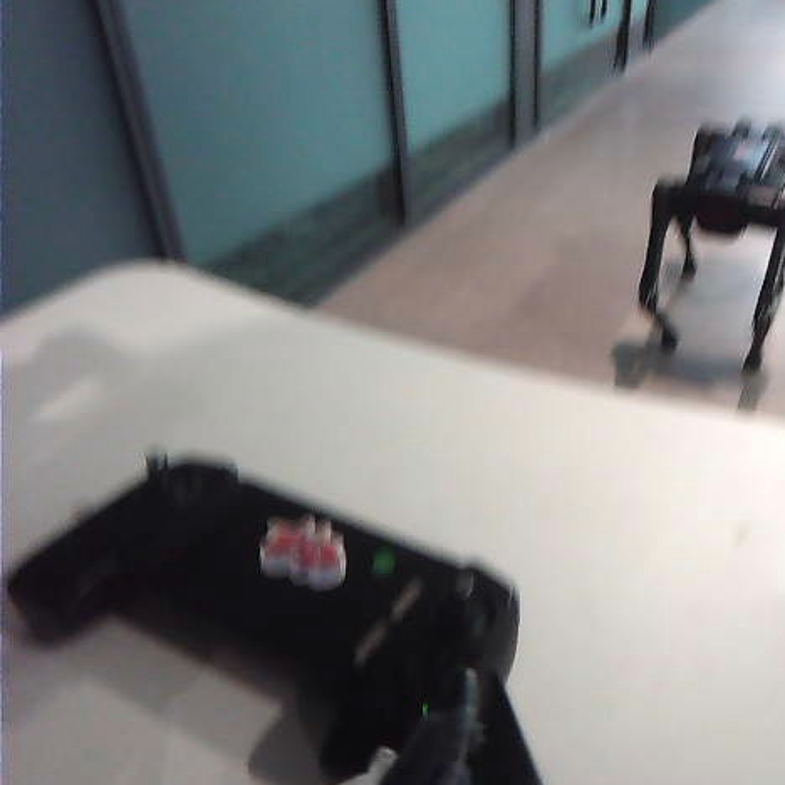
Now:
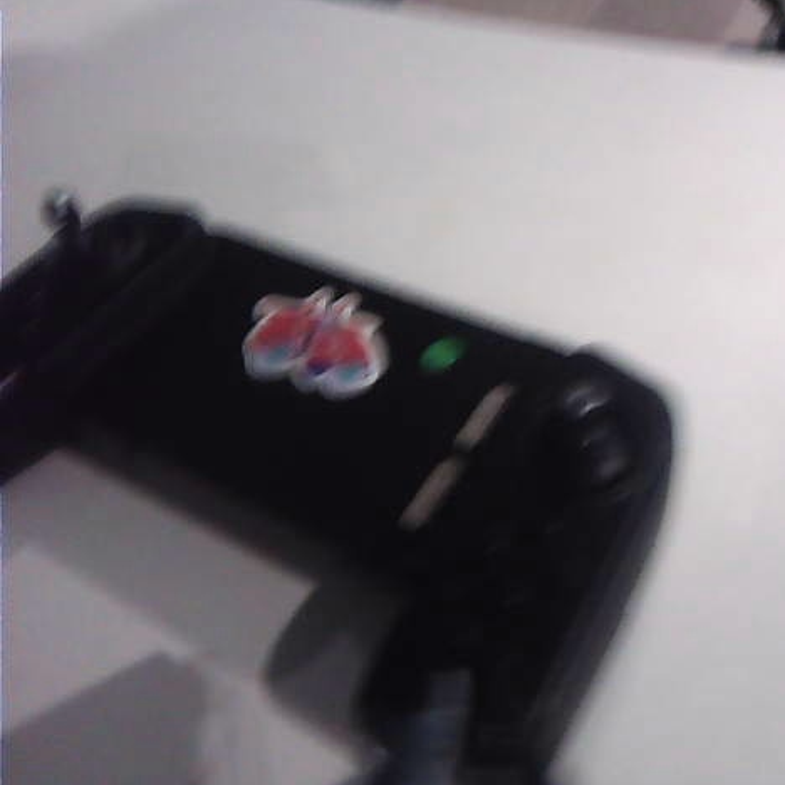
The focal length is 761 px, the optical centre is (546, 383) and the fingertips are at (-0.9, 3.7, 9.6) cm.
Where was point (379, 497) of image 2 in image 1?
[336, 643]
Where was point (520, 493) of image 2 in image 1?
[424, 641]
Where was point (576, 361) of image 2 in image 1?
[465, 571]
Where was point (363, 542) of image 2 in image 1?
[328, 670]
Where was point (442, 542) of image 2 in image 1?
[376, 670]
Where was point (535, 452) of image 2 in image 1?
[435, 618]
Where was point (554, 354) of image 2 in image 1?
[452, 568]
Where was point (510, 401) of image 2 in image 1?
[422, 591]
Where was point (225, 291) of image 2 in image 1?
[249, 518]
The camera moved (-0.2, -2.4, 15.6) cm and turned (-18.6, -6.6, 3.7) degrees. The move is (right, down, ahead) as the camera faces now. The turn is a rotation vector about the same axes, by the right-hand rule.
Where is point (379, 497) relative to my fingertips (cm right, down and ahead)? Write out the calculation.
Match in image 1: (336, 643)
Lens distortion: small
Without the rotation = (336, 643) rotated by (18.6, 6.6, -3.7) degrees = (445, 393)
Shift in y = 393 − 497 = -104 px
Pixels from centre = 393 − 383 = 10 px
Depth = (focal length × move down − pixels from centre × move ahead) ÷ shift = (761 × (-2.4) − 10 × 15.6) ÷ (-104) = (-1826.4 − 156) ÷ (-104) = -1982.4 ÷ (-104) = 19.1 cm
Right of the camera = (x − centre x) × depth ÷ focal length = (379 − 546) × 19.1 ÷ 761 = -4.2 cm
Down from the camera = (y − centre y) × depth ÷ focal length = (497 − 383) × 19.1 ÷ 761 = 2.9 cm
From the fingertips = (right, down, depth) − fingertips = (-4.2, 2.9, 19.1) − (-0.9, 3.7, 9.6) = (-3.3, -0.8, 9.5) cm
Between the fingers? no
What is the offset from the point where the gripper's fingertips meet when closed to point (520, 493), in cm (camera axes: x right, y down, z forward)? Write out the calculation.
Match in image 1: (424, 641)
Lens distortion: small
Without the rotation = (424, 641) rotated by (18.6, 6.6, -3.7) degrees = (526, 387)
Shift in y = 387 − 493 = -106 px
Pixels from centre = 387 − 383 = 4 px
Depth = (focal length × move down − pixels from centre × move ahead) ÷ shift = (761 × (-2.4) − 4 × 15.6) ÷ (-106) = (-1826.4 − 62.4) ÷ (-106) = -1888.8 ÷ (-106) = 17.8 cm
Right of the camera = (x − centre x) × depth ÷ focal length = (520 − 546) × 17.8 ÷ 761 = -0.6 cm
Down from the camera = (y − centre y) × depth ÷ focal length = (493 − 383) × 17.8 ÷ 761 = 2.6 cm
From the fingertips = (right, down, depth) − fingertips = (-0.6, 2.6, 17.8) − (-0.9, 3.7, 9.6) = (0.3, -1.1, 8.2) cm
Between the fingers? no
